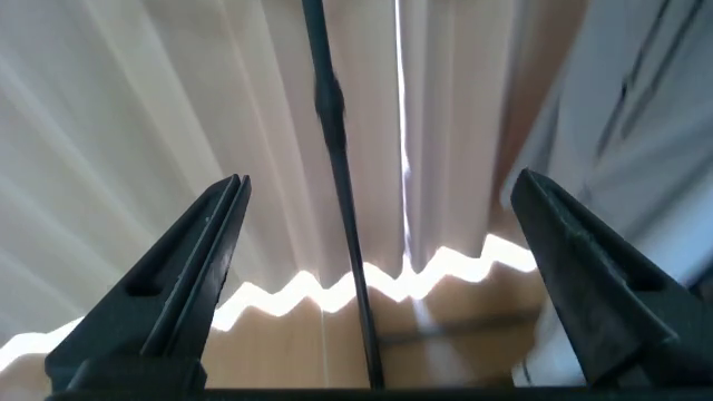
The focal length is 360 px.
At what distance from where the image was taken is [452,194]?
857mm

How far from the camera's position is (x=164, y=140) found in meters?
0.664

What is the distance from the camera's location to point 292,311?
1090 mm

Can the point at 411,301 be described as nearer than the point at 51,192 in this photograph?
No

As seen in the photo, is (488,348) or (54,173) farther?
(488,348)

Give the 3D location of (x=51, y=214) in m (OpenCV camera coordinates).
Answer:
(-0.635, 0.032, 0.755)

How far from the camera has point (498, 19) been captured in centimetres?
57.6

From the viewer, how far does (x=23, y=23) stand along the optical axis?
1.669 feet

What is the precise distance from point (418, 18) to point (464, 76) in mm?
145

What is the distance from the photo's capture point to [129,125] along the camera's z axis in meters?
0.636

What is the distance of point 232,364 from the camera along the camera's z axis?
3.297ft

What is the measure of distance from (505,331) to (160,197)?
917 millimetres

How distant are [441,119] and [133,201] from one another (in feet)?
2.162

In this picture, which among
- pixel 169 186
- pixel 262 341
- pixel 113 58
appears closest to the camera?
pixel 113 58

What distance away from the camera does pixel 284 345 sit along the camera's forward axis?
1.023 metres

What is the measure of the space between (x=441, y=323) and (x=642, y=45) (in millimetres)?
809

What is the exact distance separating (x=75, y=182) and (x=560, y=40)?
937 millimetres

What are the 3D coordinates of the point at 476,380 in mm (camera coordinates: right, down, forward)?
(309, 456, 902)

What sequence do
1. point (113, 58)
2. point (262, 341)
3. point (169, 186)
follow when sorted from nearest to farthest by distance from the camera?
point (113, 58), point (169, 186), point (262, 341)

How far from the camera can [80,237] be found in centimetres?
81.5

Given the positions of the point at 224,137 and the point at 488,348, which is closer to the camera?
the point at 224,137

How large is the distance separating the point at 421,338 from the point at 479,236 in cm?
32.0

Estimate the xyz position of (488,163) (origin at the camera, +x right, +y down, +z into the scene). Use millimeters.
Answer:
(300, -80, 802)
